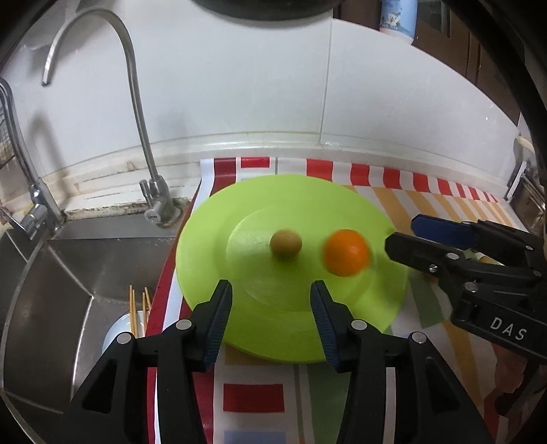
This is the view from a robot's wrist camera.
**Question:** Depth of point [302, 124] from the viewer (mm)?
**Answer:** I'd estimate 277 mm.

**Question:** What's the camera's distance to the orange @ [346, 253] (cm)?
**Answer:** The depth is 17.0 cm.

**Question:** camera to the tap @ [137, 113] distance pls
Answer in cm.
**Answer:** It's roughly 15.6 cm from the lens.

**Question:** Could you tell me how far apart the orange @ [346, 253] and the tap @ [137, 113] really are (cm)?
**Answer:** The distance is about 24.3 cm.

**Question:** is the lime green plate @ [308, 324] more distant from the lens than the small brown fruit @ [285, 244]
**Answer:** nope

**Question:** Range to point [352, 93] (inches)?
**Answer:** Its depth is about 9.4 in.

